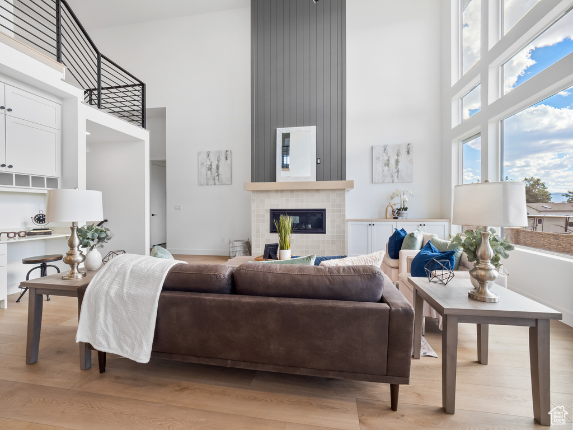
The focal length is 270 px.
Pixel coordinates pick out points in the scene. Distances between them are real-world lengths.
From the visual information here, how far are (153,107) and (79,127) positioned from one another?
2.78 m

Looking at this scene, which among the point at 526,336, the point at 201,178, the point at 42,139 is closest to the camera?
the point at 526,336

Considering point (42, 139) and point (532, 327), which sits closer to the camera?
point (532, 327)

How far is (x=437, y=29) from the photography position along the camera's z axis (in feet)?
16.8

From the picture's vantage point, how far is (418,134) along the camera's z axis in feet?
17.1

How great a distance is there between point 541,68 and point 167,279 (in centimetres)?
393

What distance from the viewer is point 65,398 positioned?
4.89 ft

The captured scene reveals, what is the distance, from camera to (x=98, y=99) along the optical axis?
409 centimetres

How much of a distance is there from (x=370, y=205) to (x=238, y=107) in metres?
3.39

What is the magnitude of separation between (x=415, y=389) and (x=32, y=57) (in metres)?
4.70

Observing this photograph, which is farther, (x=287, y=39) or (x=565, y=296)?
(x=287, y=39)

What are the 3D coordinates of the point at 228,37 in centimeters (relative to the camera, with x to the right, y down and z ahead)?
(-122, -373, 579)

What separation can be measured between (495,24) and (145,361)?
5.11 metres

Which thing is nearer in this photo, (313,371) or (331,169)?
(313,371)

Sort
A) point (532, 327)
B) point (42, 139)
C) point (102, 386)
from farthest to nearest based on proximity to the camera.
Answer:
1. point (42, 139)
2. point (102, 386)
3. point (532, 327)

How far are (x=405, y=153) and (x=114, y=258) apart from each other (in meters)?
5.08

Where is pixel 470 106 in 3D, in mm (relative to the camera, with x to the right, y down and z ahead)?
(2883, -1698, 4312)

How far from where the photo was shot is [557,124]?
8.66 feet

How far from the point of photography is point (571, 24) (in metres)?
2.45

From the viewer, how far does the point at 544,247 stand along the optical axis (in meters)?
2.83

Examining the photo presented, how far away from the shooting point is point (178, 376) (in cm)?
169

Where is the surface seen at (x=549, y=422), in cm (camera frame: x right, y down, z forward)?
(123, 97, 129)

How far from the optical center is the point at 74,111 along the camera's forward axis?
361 centimetres
